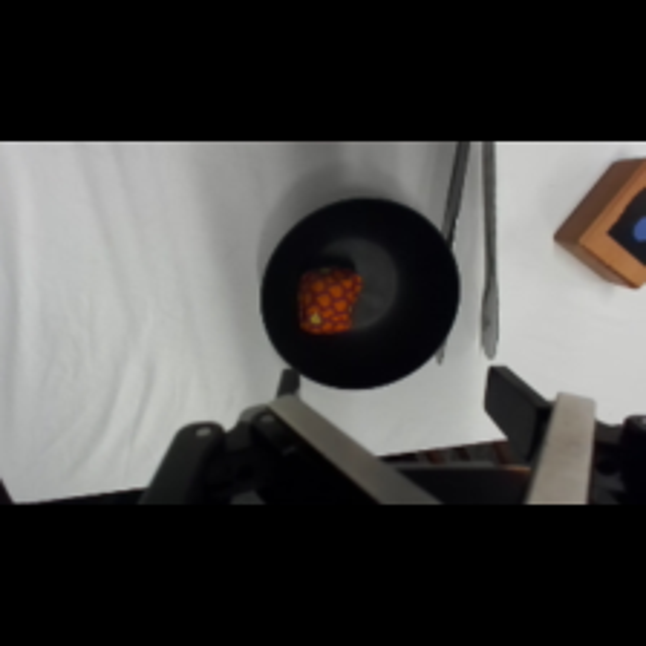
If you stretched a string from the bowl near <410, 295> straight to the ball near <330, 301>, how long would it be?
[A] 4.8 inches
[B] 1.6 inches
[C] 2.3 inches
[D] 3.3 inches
D
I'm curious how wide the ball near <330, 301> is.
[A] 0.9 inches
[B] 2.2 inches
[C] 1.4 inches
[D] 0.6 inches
B
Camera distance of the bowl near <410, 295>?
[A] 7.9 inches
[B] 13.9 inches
B
